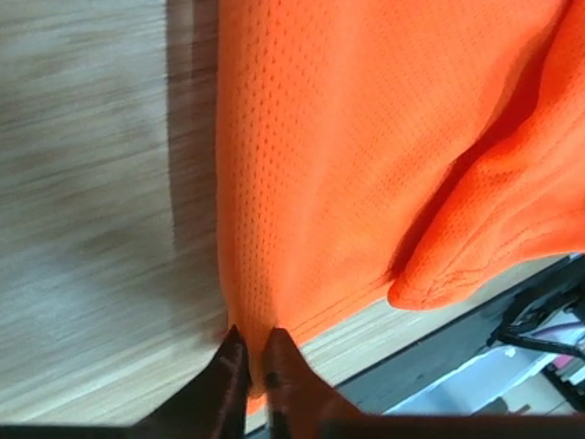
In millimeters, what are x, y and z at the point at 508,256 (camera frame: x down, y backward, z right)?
(16, -234, 92)

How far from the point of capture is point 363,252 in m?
0.17

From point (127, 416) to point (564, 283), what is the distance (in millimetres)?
322

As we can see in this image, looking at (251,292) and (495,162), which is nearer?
(251,292)

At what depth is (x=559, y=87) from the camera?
0.15 metres

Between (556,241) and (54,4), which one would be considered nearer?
(54,4)

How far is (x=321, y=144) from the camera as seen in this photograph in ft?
0.37

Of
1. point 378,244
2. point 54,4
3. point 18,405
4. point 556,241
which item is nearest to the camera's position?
point 54,4

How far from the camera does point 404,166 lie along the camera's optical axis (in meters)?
0.14

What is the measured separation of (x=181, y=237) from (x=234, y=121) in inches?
1.26

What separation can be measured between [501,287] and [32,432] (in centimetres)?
32.3

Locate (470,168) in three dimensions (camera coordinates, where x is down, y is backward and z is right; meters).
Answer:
(-0.015, -0.166, 0.053)

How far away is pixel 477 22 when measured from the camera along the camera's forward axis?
0.12m

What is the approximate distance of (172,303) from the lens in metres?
0.13

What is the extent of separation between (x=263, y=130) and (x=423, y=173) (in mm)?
69

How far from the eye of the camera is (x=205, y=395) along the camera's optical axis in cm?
9.1

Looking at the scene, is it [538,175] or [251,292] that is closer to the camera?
[251,292]

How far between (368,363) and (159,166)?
214mm

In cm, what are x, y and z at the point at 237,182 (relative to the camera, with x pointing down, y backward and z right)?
(-0.7, -10.5, -1.1)

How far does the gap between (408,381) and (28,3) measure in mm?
337

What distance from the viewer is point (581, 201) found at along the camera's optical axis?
0.742 feet

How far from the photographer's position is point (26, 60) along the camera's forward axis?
7.0 centimetres

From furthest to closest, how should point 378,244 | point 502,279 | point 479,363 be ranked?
point 479,363, point 502,279, point 378,244
